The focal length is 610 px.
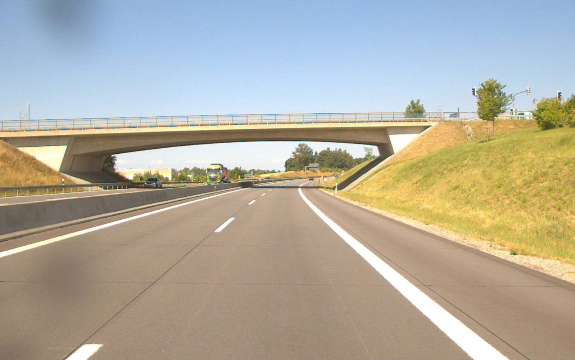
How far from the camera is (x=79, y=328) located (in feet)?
20.3

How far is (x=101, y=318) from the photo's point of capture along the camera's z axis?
663 centimetres

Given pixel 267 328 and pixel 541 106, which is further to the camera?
pixel 541 106

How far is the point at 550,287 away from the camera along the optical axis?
884 centimetres

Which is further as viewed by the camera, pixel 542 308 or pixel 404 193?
pixel 404 193

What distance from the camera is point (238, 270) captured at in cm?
1018

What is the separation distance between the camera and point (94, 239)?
47.9ft

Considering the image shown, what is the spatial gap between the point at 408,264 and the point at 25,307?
21.4 feet

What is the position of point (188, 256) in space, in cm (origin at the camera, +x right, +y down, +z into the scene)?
(-190, 141, 1183)

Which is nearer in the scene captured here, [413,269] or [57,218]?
[413,269]

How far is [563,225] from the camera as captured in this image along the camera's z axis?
1918 centimetres

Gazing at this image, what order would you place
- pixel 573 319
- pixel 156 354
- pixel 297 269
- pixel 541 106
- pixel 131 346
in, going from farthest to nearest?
1. pixel 541 106
2. pixel 297 269
3. pixel 573 319
4. pixel 131 346
5. pixel 156 354

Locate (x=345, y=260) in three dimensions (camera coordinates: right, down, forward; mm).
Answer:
(1091, 1444, 11618)

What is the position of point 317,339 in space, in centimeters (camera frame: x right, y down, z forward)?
(28, 144, 582)

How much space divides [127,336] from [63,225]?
13.3 metres

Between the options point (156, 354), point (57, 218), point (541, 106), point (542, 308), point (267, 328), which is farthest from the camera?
point (541, 106)

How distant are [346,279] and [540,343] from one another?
383cm

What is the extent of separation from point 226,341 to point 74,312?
2142mm

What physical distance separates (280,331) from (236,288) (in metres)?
2.29

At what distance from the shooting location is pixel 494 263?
11389 millimetres

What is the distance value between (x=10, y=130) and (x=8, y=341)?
7573 cm

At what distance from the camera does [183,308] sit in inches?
285

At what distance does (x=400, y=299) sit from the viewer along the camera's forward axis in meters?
7.91
